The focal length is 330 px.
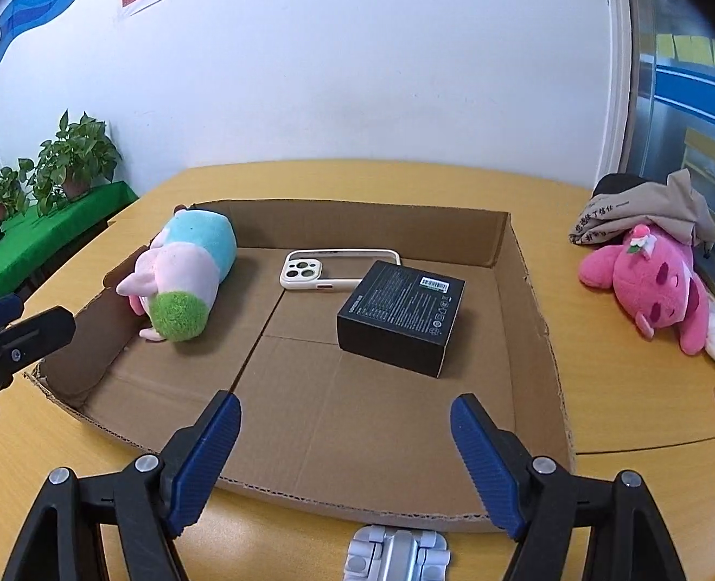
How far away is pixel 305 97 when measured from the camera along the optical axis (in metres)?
0.789

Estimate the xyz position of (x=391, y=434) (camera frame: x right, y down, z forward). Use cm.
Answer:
(2.8, 11.4, 24.9)

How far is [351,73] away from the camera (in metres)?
0.732

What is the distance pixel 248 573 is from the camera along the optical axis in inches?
6.22

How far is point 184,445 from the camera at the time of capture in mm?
78

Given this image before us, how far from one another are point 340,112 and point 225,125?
0.355 m

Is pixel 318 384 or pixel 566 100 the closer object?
pixel 318 384

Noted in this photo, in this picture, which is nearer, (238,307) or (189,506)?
(189,506)

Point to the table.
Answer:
(614, 390)

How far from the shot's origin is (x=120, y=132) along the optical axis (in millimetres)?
896

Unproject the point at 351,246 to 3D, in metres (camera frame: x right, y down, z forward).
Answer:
(-0.008, -0.060, 0.452)

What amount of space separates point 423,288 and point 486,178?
1.912 ft

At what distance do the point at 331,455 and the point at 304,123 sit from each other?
2.798 feet

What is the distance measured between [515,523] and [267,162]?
99.6 cm

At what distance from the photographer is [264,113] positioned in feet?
2.717

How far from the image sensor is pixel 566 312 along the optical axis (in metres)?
0.364

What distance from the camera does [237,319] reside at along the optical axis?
0.358m

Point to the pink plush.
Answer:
(652,281)

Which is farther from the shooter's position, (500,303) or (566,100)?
(566,100)
